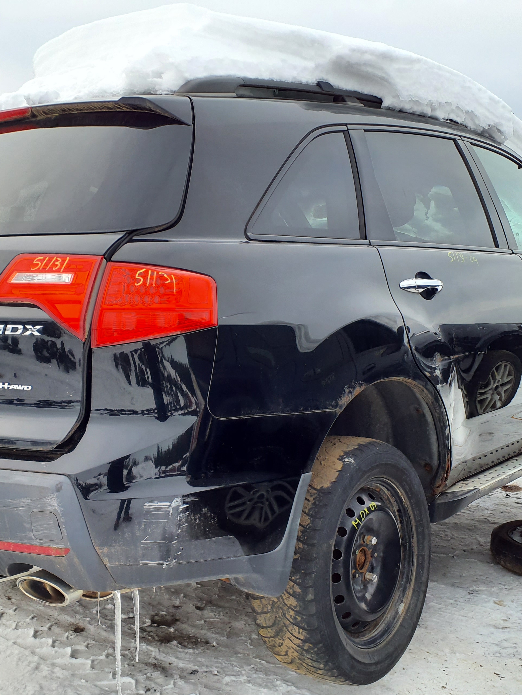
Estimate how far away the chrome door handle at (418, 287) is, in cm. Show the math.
Opposite edges: (398, 283), (442, 289)
Actual size ≈ 12.9 cm
Size in the image = √((442 − 398)² + (289 − 283)²) = 44 px
Focal length ≈ 820 px
Depth = focal length × actual size ÷ size in the image = 820 × 12.9 ÷ 44 = 240.4 cm
